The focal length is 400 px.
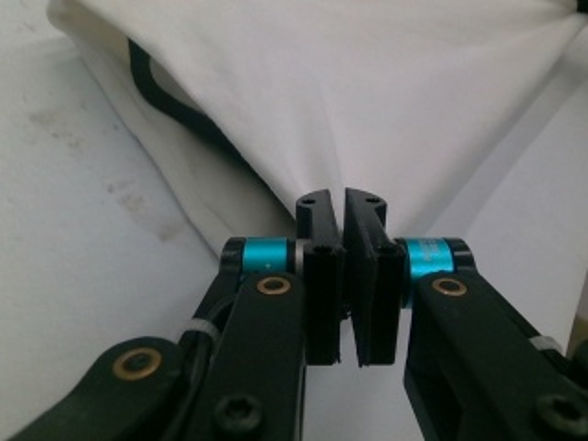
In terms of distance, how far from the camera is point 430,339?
0.223 ft

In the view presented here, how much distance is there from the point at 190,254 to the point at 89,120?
0.236ft

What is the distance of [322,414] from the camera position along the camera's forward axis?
119mm

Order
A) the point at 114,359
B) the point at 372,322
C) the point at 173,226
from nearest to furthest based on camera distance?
the point at 114,359, the point at 372,322, the point at 173,226

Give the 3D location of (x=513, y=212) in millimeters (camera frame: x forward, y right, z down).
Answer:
(196, 109, -4)

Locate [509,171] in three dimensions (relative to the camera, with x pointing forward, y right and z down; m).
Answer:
(0.214, 0.118, -0.027)

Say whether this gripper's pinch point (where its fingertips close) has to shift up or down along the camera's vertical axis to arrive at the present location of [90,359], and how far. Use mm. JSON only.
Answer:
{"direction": "down", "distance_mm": 31}

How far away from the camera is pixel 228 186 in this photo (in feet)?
0.512

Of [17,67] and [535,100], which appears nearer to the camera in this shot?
[17,67]

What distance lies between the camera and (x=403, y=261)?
0.080 metres

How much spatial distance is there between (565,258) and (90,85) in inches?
8.97

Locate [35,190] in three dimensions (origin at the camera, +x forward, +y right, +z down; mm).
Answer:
(136, -87, -10)

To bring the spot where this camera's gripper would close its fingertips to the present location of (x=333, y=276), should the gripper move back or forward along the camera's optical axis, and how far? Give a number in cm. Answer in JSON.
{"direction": "back", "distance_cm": 3.1}

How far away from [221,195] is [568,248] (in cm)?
16.8

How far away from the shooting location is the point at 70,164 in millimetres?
145

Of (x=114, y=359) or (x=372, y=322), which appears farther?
(x=372, y=322)

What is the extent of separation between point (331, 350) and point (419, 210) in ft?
0.354

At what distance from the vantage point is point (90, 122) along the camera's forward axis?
15.8cm

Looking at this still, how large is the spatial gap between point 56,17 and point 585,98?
0.347 metres

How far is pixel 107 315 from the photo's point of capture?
4.70 inches

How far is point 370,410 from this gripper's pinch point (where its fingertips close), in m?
0.054

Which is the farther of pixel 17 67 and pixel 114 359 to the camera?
pixel 17 67

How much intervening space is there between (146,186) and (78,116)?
1.69 inches

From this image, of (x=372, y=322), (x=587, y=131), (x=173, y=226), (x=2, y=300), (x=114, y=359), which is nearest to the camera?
(x=114, y=359)

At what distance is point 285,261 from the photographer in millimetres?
87

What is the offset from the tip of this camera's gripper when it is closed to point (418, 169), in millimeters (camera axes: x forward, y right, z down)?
(80, 49, -32)

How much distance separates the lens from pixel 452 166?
202 mm
